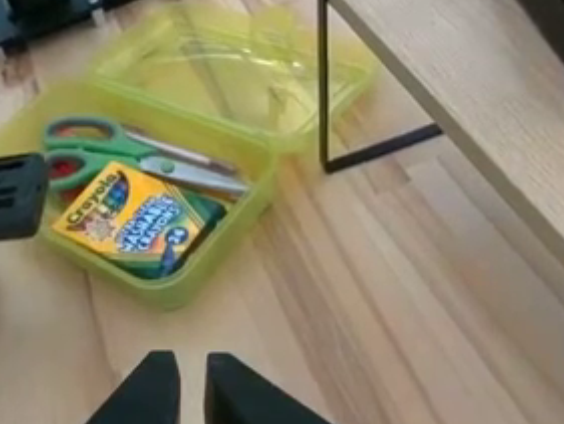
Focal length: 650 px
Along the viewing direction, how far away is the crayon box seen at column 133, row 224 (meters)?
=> 0.426 m.
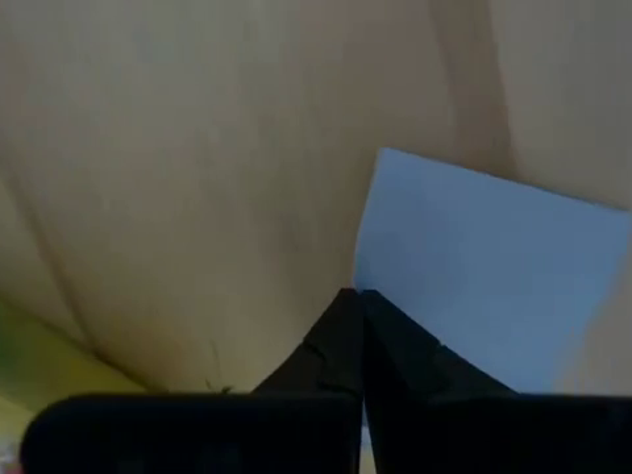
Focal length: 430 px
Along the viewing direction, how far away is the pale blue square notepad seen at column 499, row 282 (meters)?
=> 0.117 m.
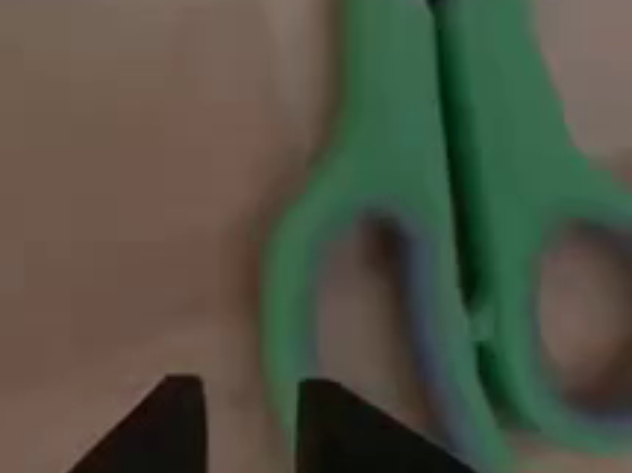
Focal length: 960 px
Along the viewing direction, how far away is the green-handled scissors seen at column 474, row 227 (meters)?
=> 0.153 m.
